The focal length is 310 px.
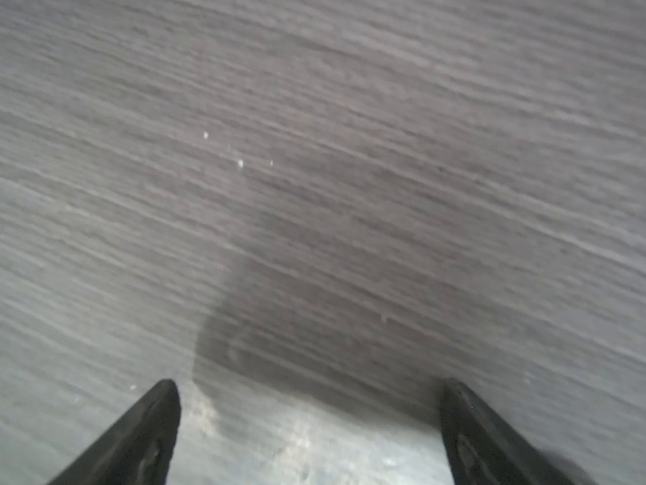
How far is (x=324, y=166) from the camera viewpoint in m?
0.099

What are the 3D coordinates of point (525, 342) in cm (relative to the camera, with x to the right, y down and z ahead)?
(6.2, 2.8, 10.0)

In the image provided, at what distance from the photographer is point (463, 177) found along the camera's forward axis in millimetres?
97

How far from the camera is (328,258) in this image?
0.332 ft

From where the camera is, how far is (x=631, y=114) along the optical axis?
9.3 centimetres

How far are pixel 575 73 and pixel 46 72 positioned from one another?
6.89 inches

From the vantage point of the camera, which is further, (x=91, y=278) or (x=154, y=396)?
(x=91, y=278)

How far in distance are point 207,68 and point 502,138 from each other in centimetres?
9.7

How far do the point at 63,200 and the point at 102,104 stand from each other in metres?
0.035

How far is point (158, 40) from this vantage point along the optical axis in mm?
98

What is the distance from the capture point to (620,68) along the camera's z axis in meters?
0.093

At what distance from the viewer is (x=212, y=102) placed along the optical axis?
0.099m

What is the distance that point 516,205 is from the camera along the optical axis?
97mm

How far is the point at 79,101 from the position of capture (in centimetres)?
10.1

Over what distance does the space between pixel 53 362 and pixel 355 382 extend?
0.110 metres

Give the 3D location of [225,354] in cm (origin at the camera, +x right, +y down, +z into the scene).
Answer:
(-3.4, 3.6, 10.6)

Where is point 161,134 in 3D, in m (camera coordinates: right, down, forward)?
(-0.056, -0.035, 0.101)

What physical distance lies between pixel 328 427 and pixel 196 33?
0.131m

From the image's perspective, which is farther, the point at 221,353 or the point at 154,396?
the point at 221,353

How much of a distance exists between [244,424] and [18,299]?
0.094 m
